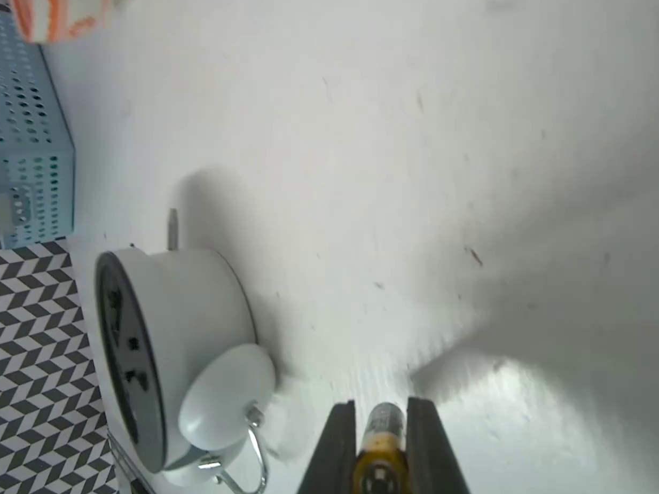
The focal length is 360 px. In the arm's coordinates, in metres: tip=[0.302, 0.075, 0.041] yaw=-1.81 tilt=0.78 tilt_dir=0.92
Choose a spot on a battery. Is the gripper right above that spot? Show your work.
Battery: at (382, 449)
Spot straight below the gripper: (390, 405)
Error right in the picture ≈ 0.014 m (as if seen from straight overhead; perspective puts the point's pixel left of the landing spot)
Error up in the picture ≈ 0.010 m (as if seen from straight overhead; perspective puts the point's pixel below the landing spot)
Picture right, in the arm's axes = (cos(yaw), sin(yaw)) = (cos(-1.81), sin(-1.81)) = (-0.237, -0.972)
Picture up, in the arm's axes = (-sin(yaw), cos(yaw)) = (0.972, -0.237)
Move = error right × picture right + error up × picture up = 0.014 × (-0.237, -0.972) + 0.010 × (0.972, -0.237) = (0.006, -0.016) m
Target = tip + move = (0.302, 0.075) + (0.006, -0.016) = (0.308, 0.059) m
Length of the move = √(0.006² + (-0.016)²) = 0.017 m
Lined up (within 0.02 m)? 0.017 < 0.02, so yes
